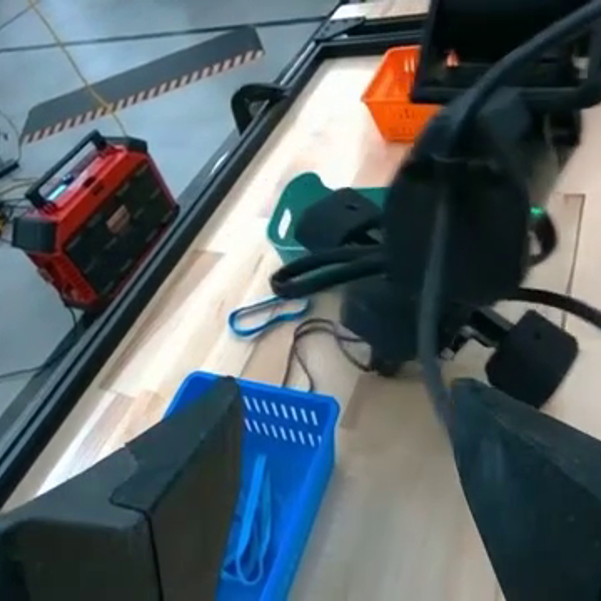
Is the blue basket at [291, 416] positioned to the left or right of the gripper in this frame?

left

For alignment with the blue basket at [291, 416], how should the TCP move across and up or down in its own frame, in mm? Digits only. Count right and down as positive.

(-16, 131)

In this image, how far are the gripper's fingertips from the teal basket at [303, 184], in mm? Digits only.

399

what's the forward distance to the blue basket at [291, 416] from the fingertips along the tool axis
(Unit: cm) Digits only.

20.8

